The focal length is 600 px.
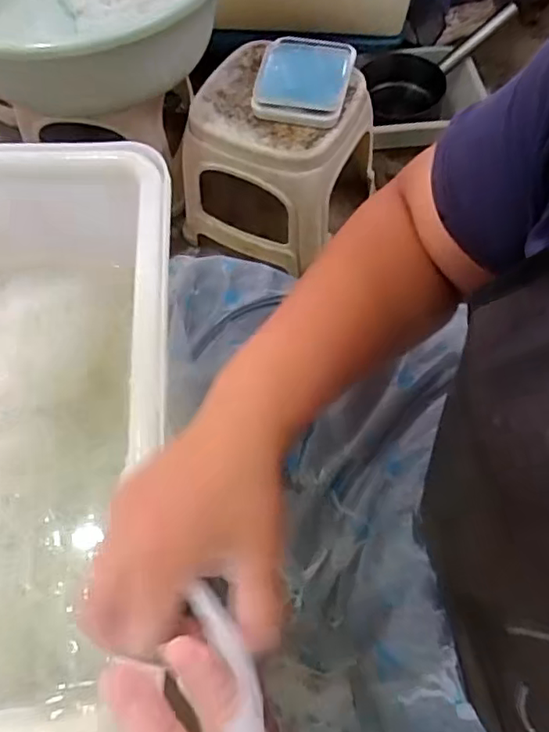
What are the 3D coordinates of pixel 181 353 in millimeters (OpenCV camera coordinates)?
(-81, -13, 523)

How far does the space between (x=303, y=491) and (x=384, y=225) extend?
0.239 metres

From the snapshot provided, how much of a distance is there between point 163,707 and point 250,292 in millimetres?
384

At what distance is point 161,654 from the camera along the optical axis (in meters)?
0.224

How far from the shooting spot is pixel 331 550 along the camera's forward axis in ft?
1.749

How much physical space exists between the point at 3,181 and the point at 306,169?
1.427 feet

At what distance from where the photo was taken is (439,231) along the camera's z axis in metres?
0.345

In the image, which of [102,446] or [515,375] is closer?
[515,375]

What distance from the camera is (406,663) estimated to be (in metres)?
0.418

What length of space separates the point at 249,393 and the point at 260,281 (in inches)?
9.75

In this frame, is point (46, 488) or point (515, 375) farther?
point (46, 488)

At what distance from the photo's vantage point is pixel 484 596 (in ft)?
0.909

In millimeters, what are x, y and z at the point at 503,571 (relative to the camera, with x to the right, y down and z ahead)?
(94, 83, 260)

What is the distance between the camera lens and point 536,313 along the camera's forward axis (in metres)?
0.243

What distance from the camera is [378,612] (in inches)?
17.86

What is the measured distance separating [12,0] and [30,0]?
0.120 ft

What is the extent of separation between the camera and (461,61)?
121.7cm

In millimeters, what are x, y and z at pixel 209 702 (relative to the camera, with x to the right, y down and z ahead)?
(-22, 111, 215)

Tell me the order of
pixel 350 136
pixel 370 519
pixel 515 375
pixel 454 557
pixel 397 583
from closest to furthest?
pixel 515 375 < pixel 454 557 < pixel 397 583 < pixel 370 519 < pixel 350 136

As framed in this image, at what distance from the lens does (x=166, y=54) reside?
859 millimetres

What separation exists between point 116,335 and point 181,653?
486 millimetres

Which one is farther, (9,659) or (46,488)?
(46,488)

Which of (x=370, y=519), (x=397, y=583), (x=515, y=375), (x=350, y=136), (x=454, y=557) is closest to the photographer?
(x=515, y=375)
